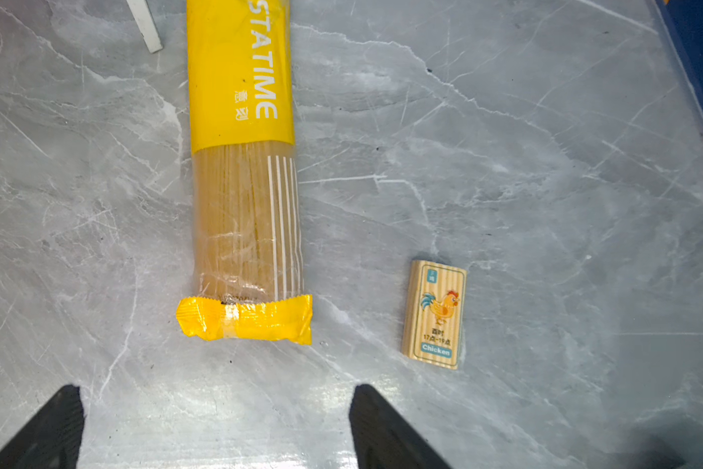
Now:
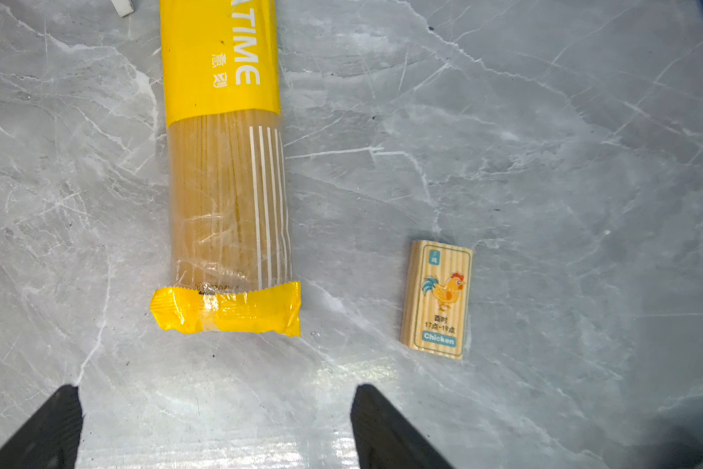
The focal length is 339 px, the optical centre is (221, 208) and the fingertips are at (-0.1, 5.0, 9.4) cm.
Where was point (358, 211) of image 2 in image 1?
[364, 233]
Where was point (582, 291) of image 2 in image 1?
[566, 310]
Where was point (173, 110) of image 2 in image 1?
[199, 139]
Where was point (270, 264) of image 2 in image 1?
[286, 278]
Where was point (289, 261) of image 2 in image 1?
[302, 276]
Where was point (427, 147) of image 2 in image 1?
[426, 176]
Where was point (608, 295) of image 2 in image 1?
[589, 315]
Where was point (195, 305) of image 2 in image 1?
[217, 313]
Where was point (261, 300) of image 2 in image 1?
[277, 311]
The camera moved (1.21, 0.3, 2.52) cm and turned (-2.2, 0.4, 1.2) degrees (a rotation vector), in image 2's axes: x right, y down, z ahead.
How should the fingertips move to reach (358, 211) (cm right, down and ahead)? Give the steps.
In image 1: (364, 233)
Lens distortion: small
Corrected for the turn = (364, 233) rotated by (2.2, -0.4, -1.2) degrees = (361, 217)
Shift in y = 217 - 211 = 6 px, too small to triangulate
Depth: about 22.3 cm
Right of the camera = (x - centre x) * depth / focal length = (358 - 221) * 22.3 / 339 = 9.0 cm
Down from the camera = (y - centre y) * depth / focal length = (211 - 208) * 22.3 / 339 = 0.2 cm
Offset = (right, down, depth) - fingertips = (9.0, 0.2, 22.3) - (-0.1, 5.0, 9.4) = (9.1, -4.8, 12.9) cm
Is that point where the fingertips would close? no
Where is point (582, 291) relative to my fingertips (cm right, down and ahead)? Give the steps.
In image 1: (566, 310)
Lens distortion: small
Corrected for the turn = (566, 310) rotated by (2.2, -0.4, -1.2) degrees = (560, 288)
Shift in x = 560 - 582 = -22 px
Pixels from centre = 560 - 221 = 339 px
Depth = (focal length * move right - pixels from centre * move ahead) / shift = (339 * 1.21 - 339 * 2.52) / (-22) = (410.19 - 854.28) / (-22) = -444.09 / (-22) = 20.2 cm
Right of the camera: about 21.6 cm
Down from the camera: about 4.6 cm
Offset = (right, down, depth) - fingertips = (21.6, 4.6, 20.2) - (-0.1, 5.0, 9.4) = (21.7, -0.4, 10.8) cm
Is that point where the fingertips would close? no
